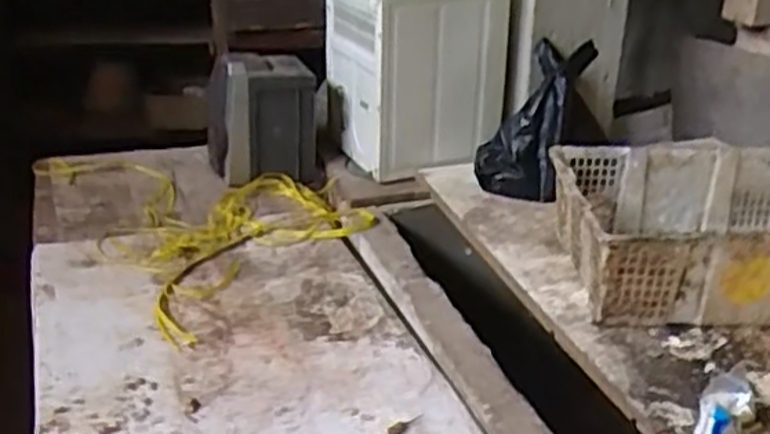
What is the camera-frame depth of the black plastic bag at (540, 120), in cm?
163.7
